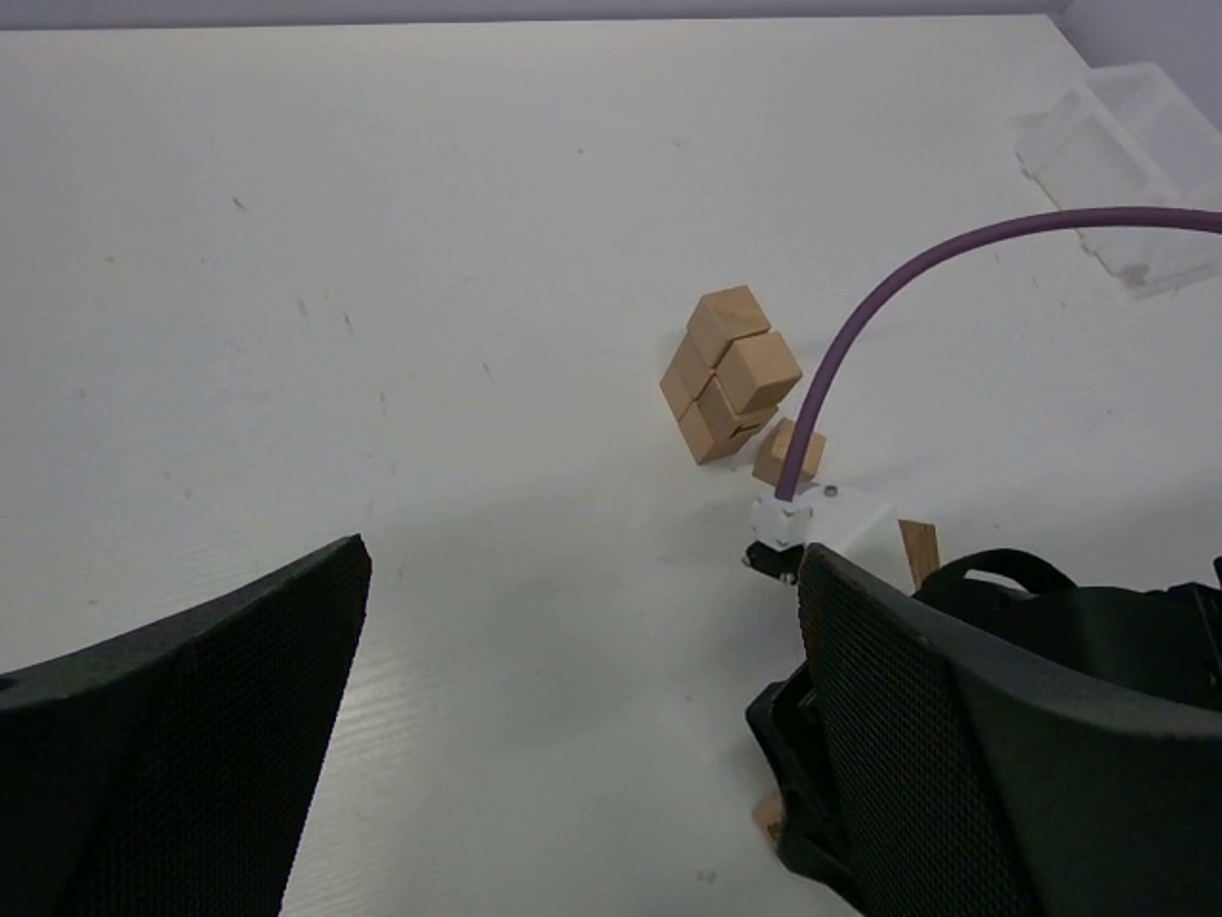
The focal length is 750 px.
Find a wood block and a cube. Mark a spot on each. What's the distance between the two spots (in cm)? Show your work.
Wood block: at (728, 316), depth: about 40.0 cm
Cube: at (722, 421), depth: about 42.1 cm
Offset in the image plane: about 5.5 cm
Depth offset = 42.1 - 40.0 = 2.1 cm
Distance = sqrt(offset in the image plane^2 + depth offset^2) = sqrt(5.5^2 + 2.1^2) = 5.9 cm
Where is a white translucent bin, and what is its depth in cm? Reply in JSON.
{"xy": [1127, 138], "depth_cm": 59.4}
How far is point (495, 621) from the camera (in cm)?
39.0
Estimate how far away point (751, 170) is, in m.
0.586
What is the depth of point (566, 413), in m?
0.454
